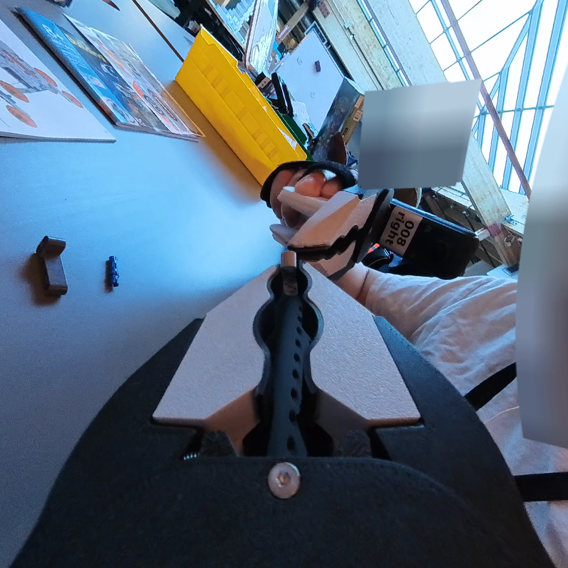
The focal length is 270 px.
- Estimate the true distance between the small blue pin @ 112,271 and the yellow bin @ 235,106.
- Around 0.500 m.
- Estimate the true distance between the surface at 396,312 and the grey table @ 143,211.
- Around 0.350 m.
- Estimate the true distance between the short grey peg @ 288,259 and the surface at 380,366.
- Around 0.068 m.
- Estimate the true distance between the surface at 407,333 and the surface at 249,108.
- Around 0.506 m.
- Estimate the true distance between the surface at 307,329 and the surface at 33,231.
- Around 0.170 m.
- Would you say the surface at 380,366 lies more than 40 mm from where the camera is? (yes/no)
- Yes.
